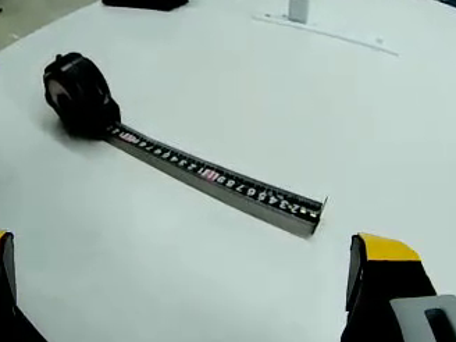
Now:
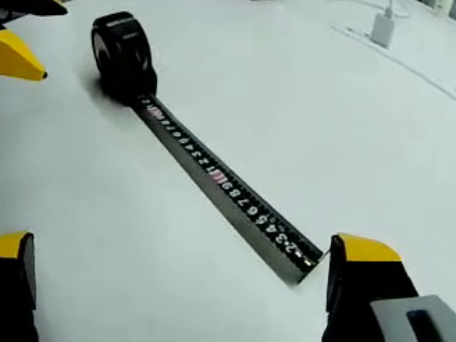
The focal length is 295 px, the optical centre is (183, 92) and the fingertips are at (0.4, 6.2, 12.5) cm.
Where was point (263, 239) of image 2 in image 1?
[268, 210]
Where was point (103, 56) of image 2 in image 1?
[63, 99]
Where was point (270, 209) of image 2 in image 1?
[265, 185]
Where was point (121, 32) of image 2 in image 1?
[78, 73]
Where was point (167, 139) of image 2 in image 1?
[149, 158]
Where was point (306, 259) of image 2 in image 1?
[311, 212]
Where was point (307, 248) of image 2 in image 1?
[308, 204]
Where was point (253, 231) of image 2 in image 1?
[259, 207]
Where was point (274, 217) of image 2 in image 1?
[271, 190]
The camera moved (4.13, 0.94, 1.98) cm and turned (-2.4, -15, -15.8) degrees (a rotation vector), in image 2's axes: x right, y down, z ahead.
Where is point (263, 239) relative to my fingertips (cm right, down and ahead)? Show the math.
In image 1: (268, 210)
Lens distortion: large, but it has little effect on this depth
Corrected for the turn = (268, 210) rotated by (2.4, 15, 15.8) degrees = (318, 238)
Disparity in x = 318 − 263 = 55 px
Pixels from centre = 318 − 183 = 135 px
Depth = (focal length × move right − pixels from centre × move ahead) ÷ disparity = (295 × 4.13 − 135 × 1.98) ÷ 55 = (1218.35 − 267.3) ÷ 55 = 951.05 ÷ 55 = 17.3 cm
Right of the camera ≈ 5.3 cm
Down from the camera ≈ 9.8 cm
From the fingertips = (right, down, depth) − fingertips = (5.3, 9.8, 17.3) − (0.4, 6.2, 12.5) = (4.9, 3.6, 4.8) cm
If I closed now, would that point be between the fingertips? no
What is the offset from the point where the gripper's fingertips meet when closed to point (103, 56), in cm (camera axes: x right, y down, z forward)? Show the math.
In image 1: (63, 99)
Lens distortion: too large to triangulate
Depth ≈ 31.1 cm
Right of the camera ≈ -8.7 cm
Down from the camera ≈ -4.0 cm
From the fingertips = (right, down, depth) − fingertips = (-8.7, -4.0, 31.1) − (0.4, 6.2, 12.5) = (-9.1, -10.2, 18.6) cm
If I closed now, would that point be between the fingertips? no
